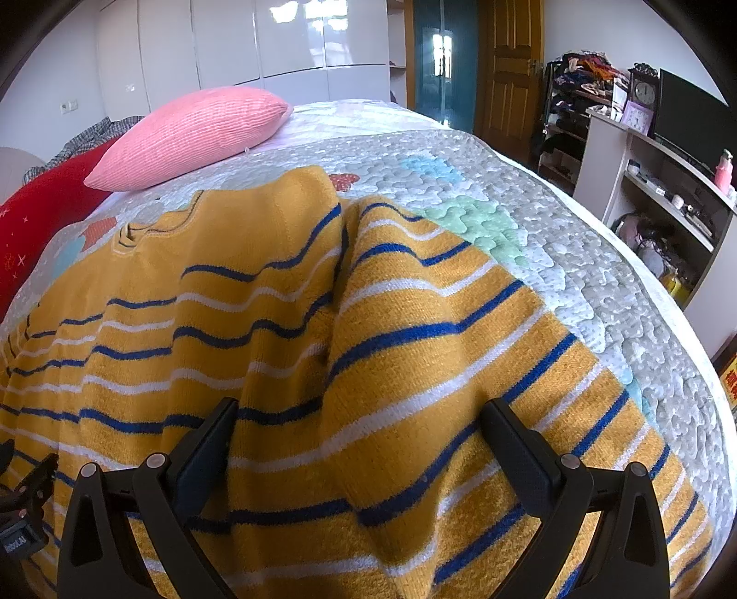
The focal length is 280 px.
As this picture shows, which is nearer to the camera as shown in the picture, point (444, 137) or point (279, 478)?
point (279, 478)

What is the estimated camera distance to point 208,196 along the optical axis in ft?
0.767

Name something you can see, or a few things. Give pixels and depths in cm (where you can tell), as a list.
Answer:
- wooden door (506, 65)
- desk (653, 175)
- quilted grey bedspread (575, 258): 16.7 cm

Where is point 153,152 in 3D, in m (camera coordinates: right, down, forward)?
(-0.368, -0.288, 0.329)

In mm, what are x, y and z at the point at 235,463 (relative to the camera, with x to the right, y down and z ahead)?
(-48, 54, 88)

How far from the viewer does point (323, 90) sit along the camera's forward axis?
4.741ft

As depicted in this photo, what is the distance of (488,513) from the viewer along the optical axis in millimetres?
78

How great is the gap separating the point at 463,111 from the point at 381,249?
332.2 centimetres

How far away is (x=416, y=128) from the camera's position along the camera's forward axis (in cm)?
47.7

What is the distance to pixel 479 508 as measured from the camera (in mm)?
81

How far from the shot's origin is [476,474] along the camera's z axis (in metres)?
0.090

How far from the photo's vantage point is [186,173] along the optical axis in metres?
0.401

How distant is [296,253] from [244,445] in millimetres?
110

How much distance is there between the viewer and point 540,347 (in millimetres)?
116

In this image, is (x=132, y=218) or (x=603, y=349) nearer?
(x=603, y=349)

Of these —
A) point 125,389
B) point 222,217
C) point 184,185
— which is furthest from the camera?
point 184,185

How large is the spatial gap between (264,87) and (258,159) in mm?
1691

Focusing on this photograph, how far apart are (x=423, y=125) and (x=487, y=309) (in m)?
0.558
